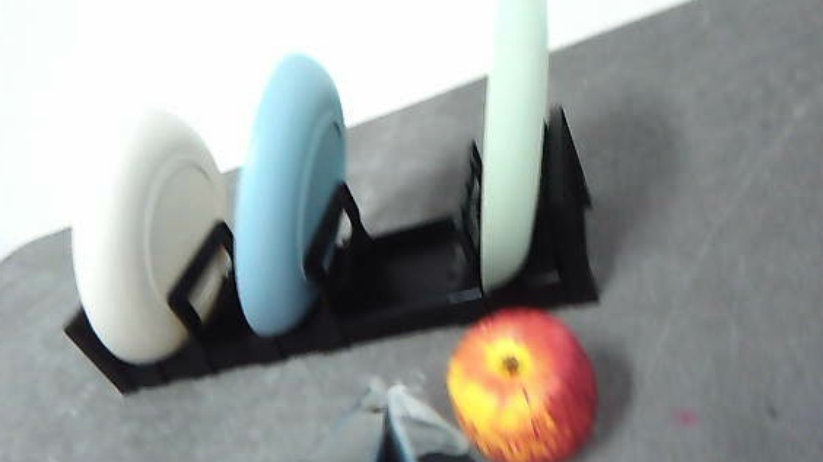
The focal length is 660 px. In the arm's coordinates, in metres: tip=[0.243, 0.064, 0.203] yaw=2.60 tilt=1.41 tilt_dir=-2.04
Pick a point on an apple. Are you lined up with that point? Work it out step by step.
Apple: at (523, 388)
Where the gripper would land if lowered vertically: below the image
Offset right in the image ≈ 0.017 m
Offset up in the image ≈ 0.131 m
Image right, in the arm's axes = (cos(yaw), sin(yaw)) = (cos(2.60), sin(2.60)) = (-0.857, 0.516)
Image up, in the arm's axes = (-sin(yaw), cos(yaw)) = (-0.516, -0.857)
Move = offset right × image right + offset up × image up = 0.017 × (-0.857, 0.516) + 0.131 × (-0.516, -0.857) = (-0.082, -0.103) m
Target = tip + move = (0.243, 0.064) + (-0.082, -0.103) = (0.161, -0.039) m
Distance to move = √((-0.082)² + (-0.103)²) = 0.132 m
Lined up (within 0.02 m)? 0.132 ≥ 0.02, so no
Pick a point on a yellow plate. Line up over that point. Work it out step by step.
Yellow plate: at (143, 235)
Where the gripper would land if lowered vertically: below the image
Offset right in the image ≈ -0.208 m
Offset up in the image ≈ 0.313 m
Image right, in the arm's axes = (cos(yaw), sin(yaw)) = (cos(2.60), sin(2.60)) = (-0.857, 0.516)
Image up, in the arm's axes = (-sin(yaw), cos(yaw)) = (-0.516, -0.857)
Move = offset right × image right + offset up × image up = -0.208 × (-0.857, 0.516) + 0.313 × (-0.516, -0.857) = (0.017, -0.376) m
Target = tip + move = (0.243, 0.064) + (0.017, -0.376) = (0.260, -0.312) m
Distance to move = √(0.017² + (-0.376)²) = 0.376 m
Lined up before the move (within 0.02 m)? 0.376 ≥ 0.02, so no
